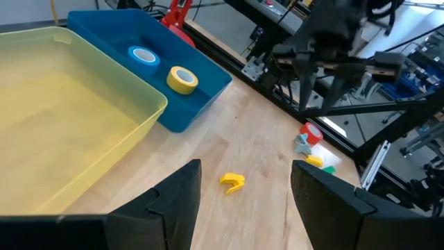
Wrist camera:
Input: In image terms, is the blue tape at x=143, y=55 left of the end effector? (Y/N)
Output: Y
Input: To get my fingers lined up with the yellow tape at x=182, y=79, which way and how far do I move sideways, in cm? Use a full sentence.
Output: Lining my fingers up with the yellow tape at x=182, y=79 takes a sideways move of 9.4 centimetres to the left.
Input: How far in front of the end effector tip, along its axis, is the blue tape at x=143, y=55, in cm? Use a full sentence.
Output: Measured along the approach axis, the fingertips are short of the blue tape at x=143, y=55 by 36.0 centimetres.
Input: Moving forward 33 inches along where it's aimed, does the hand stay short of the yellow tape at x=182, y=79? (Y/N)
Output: N
